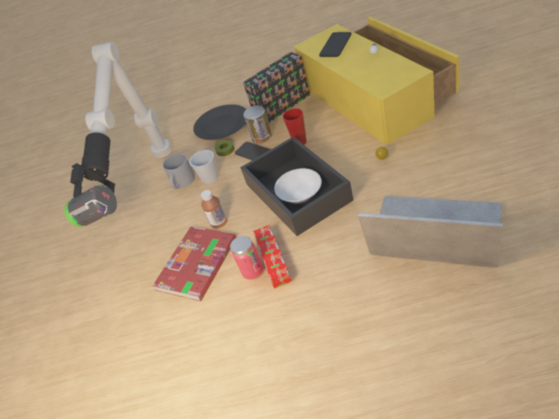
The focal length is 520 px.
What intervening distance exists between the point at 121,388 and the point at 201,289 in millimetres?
305

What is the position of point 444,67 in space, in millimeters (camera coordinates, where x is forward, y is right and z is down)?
(1679, 532, -460)

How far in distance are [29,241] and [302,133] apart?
968 mm

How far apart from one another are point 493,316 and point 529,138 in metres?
0.623

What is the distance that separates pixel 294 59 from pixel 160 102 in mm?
649

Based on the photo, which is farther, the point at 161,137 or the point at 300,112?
the point at 161,137

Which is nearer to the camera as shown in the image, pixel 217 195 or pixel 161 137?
pixel 217 195

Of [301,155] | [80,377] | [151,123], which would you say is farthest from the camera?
[151,123]

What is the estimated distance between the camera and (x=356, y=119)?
172.6cm

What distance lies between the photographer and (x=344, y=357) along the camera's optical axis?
1.166m

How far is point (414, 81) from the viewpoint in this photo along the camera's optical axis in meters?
1.544

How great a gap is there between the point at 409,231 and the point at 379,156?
434mm

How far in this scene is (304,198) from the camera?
1.542 m

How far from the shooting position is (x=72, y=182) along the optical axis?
134.8 centimetres

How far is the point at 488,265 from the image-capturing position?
123.2 centimetres

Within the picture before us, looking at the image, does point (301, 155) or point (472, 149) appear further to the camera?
point (301, 155)

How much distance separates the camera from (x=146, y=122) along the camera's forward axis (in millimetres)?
1766

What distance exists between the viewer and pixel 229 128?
1895mm

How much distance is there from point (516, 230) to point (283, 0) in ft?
5.802

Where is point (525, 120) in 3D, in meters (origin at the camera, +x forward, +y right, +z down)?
(1.566, 0.741, -0.269)

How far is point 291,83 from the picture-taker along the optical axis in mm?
1844

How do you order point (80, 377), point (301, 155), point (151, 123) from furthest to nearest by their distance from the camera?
point (151, 123) → point (301, 155) → point (80, 377)

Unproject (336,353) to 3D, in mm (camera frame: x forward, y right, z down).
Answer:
(1177, 129, 327)
